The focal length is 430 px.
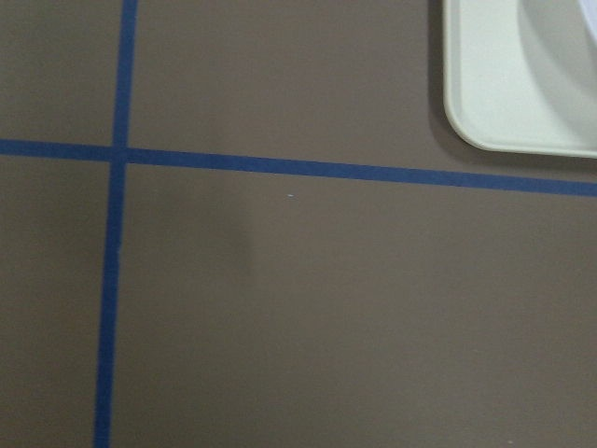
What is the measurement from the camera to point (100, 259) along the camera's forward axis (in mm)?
279

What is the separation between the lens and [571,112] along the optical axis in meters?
0.309

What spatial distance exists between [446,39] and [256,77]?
0.133m

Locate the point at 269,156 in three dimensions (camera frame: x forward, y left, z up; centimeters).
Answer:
(29.3, 2.0, 4.7)

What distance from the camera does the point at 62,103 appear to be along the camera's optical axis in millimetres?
286

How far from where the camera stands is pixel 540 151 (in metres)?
0.294

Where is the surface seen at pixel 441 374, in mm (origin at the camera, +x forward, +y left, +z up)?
(287, -94, -98)

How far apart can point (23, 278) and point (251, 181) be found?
157 mm

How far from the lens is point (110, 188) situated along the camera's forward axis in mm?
284

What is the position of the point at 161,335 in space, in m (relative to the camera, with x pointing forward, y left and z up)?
(0.277, 0.088, -0.070)

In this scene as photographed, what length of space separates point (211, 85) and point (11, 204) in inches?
5.92

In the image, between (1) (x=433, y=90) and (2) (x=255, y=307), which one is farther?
(1) (x=433, y=90)

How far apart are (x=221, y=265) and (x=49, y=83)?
16.6 cm

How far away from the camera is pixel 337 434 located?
279 mm

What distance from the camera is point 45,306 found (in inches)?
10.76

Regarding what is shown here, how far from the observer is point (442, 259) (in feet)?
0.968

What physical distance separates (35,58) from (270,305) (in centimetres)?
22.6

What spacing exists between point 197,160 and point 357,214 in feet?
0.373

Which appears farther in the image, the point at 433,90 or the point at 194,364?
the point at 433,90

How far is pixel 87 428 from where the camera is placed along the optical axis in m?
0.268
